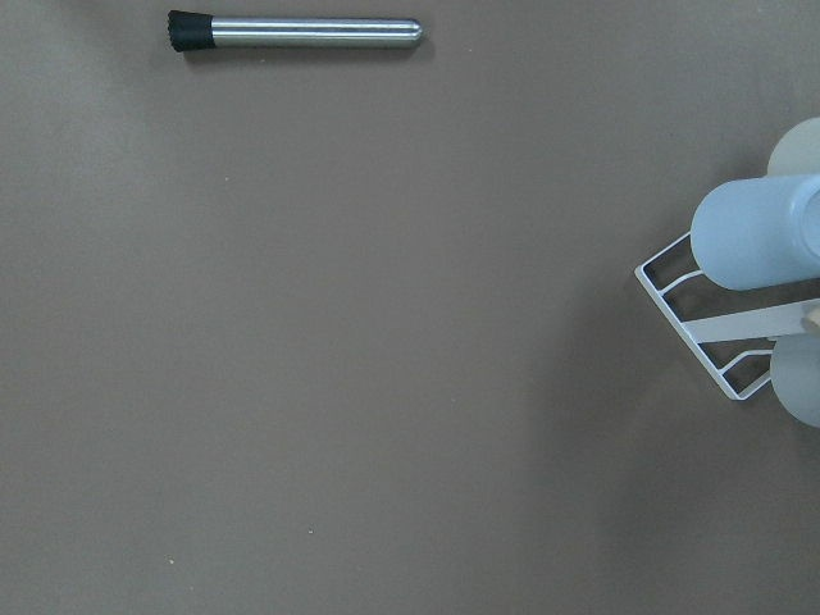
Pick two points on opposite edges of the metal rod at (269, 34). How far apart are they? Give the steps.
Real span ≈ 20.6 cm
Opposite edges: (168, 31), (421, 39)
Span in pixels = √((421 - 168)² + (39 - 31)²) = 253 px
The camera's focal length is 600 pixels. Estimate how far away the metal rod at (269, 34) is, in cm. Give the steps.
Depth = focal length × real span / span in pixels = 600 × 20.6 / 253 = 48.9 cm
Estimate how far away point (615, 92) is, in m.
0.51
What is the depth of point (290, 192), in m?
0.49
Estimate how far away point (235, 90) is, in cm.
50.1
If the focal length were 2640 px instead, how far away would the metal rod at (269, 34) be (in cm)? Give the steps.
Depth = focal length × real span / span in pixels = 2640 × 20.6 / 253 = 215.0 cm
